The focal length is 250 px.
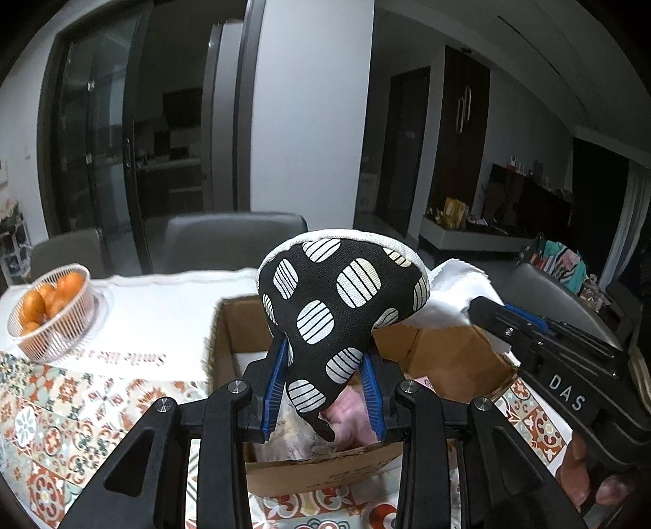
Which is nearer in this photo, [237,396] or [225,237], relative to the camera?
[237,396]

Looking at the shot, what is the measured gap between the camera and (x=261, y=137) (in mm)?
1087

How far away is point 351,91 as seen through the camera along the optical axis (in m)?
1.040

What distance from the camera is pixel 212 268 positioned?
55.2 centimetres

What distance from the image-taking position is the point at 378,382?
0.277 feet

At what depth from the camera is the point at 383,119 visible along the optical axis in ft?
9.634

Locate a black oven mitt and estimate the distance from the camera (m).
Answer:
[330,301], 0.100 m

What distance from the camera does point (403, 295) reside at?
0.311ft

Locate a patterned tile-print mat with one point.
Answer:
[61, 415]

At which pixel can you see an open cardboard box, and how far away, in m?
[326, 472], 0.125 m

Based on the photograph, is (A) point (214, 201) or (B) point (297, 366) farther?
(A) point (214, 201)

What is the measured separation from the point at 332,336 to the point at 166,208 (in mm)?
3509

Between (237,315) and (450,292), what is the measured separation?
17.7 cm

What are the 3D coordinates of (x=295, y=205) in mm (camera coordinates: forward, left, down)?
(1324, 146, -387)

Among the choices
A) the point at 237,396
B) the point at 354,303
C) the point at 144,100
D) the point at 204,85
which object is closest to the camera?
the point at 237,396

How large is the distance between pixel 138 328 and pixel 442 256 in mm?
2475

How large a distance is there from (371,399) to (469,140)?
9.357 feet

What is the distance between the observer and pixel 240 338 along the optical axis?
23.4 centimetres

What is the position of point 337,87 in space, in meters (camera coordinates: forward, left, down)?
(1.014, -0.077, -0.972)

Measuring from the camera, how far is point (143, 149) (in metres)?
2.501
